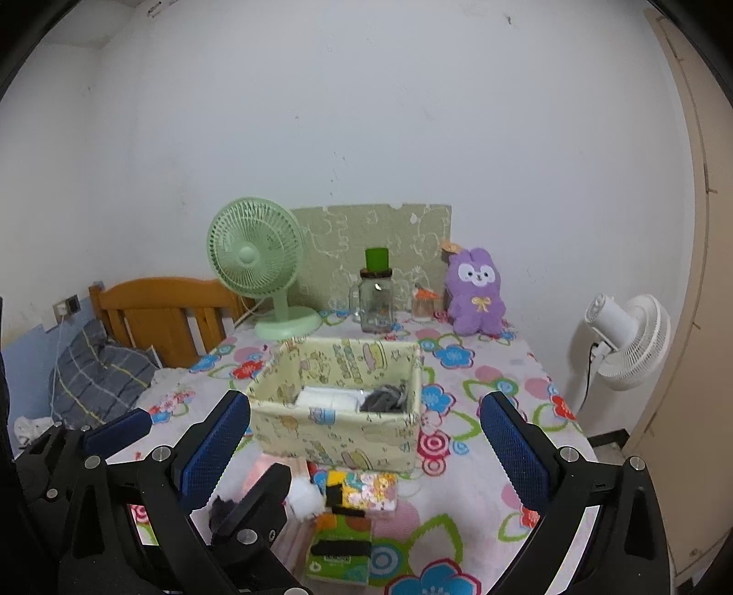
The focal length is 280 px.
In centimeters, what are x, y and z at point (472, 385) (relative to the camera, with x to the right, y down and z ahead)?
(18.2, 12.1, 44.1)

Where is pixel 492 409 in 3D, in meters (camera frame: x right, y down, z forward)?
(0.050, 0.038, 0.098)

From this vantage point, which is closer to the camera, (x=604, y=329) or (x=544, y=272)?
(x=604, y=329)

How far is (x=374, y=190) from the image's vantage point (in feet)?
2.162

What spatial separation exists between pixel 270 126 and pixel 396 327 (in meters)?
0.634

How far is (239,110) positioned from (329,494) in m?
0.900

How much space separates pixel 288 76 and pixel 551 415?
96.3 centimetres

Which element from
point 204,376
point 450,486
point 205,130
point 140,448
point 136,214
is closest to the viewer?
point 450,486

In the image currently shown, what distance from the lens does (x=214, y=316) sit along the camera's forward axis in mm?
816

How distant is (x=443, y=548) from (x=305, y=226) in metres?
0.733

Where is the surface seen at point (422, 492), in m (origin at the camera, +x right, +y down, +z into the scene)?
(0.065, 0.200, 0.266)

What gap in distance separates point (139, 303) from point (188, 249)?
36.0 cm

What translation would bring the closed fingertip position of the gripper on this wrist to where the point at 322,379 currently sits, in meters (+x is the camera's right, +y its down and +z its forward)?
(-0.066, 0.067, 0.301)

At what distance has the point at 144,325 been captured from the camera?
882 millimetres

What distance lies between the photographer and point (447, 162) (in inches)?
23.91

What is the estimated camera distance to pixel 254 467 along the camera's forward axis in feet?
0.958

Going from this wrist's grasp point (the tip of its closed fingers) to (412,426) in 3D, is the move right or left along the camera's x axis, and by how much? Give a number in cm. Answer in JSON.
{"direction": "right", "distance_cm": 4.6}

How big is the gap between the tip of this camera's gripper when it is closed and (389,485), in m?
0.193

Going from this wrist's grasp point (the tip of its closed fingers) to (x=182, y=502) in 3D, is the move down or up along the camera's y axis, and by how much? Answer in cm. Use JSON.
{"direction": "down", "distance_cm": 1.7}

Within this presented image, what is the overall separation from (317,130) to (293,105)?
108mm

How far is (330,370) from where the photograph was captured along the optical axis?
0.421 metres

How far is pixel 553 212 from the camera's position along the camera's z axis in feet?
1.993

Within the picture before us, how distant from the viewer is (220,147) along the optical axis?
0.639 m

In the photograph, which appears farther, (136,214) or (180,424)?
(136,214)

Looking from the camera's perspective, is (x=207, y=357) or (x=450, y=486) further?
(x=207, y=357)

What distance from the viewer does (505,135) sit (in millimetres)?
551

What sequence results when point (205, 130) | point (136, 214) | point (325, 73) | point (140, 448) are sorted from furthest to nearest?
point (136, 214), point (205, 130), point (325, 73), point (140, 448)
